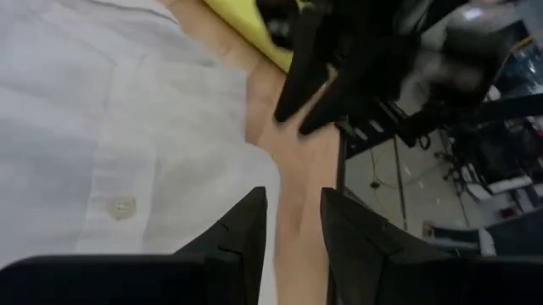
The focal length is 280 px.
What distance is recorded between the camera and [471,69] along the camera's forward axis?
0.538ft

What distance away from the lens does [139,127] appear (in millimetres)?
247

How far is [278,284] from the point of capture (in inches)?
10.74

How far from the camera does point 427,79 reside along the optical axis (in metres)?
0.18

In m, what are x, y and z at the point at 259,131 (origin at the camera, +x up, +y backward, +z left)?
(0.030, -0.356, 0.019)

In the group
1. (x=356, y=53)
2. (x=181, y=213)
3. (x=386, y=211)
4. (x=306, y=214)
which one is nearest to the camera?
(x=356, y=53)

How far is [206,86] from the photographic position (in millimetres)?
327

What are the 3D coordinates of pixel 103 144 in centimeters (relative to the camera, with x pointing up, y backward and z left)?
(0.9, -21.9, 13.7)

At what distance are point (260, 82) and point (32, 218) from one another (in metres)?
0.31

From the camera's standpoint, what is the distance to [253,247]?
0.234 ft

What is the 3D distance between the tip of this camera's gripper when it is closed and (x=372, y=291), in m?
0.05

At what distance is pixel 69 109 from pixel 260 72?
0.26m

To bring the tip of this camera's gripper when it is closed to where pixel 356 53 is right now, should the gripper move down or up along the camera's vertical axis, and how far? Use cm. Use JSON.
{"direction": "up", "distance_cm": 8.3}

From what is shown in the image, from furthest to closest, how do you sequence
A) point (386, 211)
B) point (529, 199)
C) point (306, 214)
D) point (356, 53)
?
1. point (529, 199)
2. point (386, 211)
3. point (306, 214)
4. point (356, 53)

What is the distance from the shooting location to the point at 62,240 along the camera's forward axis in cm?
17.6

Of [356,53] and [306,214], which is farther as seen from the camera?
[306,214]

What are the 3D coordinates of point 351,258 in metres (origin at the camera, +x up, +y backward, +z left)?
(-0.029, -0.077, -0.022)

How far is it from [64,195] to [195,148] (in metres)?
0.12

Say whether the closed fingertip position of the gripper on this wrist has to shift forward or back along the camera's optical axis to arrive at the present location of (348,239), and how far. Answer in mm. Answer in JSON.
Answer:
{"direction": "back", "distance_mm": 30}

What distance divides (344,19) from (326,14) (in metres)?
0.01

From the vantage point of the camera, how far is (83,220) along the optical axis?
0.19m

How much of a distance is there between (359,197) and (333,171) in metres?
1.62

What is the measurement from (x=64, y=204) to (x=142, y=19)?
22.2 centimetres

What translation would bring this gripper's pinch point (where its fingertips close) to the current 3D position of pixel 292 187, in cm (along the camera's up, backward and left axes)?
(-2.2, -24.1, -1.4)

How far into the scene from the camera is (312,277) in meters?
0.31
